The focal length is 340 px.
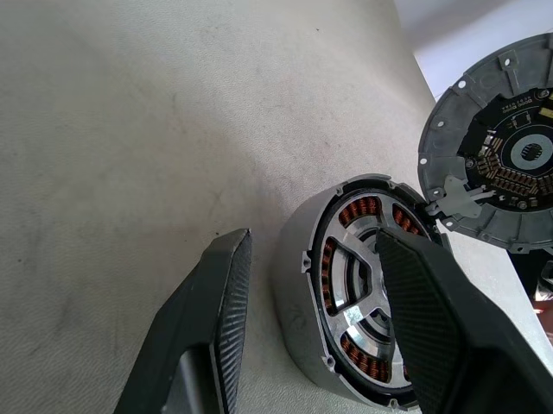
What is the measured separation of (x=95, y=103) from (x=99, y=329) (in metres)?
0.07

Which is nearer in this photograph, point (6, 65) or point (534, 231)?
point (6, 65)

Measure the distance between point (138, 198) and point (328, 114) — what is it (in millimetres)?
176

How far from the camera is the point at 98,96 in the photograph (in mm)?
116

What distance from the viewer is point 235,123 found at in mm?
163

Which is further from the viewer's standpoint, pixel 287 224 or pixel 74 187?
pixel 287 224

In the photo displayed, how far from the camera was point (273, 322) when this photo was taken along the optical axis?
0.12 metres

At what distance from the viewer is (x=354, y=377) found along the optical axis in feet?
0.37

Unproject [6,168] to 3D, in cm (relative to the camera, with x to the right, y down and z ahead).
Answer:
(-7.0, -1.1, 8.7)

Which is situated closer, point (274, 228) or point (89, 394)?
point (89, 394)

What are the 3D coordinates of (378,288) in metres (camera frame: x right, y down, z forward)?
(0.039, 0.031, 0.132)

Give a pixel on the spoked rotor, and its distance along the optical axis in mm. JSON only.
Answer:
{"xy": [358, 297], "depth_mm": 128}

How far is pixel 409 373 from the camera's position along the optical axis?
8.2cm

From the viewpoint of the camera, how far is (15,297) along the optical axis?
0.258 feet

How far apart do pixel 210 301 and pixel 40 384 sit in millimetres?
43

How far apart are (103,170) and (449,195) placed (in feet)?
0.46

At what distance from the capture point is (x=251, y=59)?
203mm

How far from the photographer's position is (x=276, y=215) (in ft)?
0.51
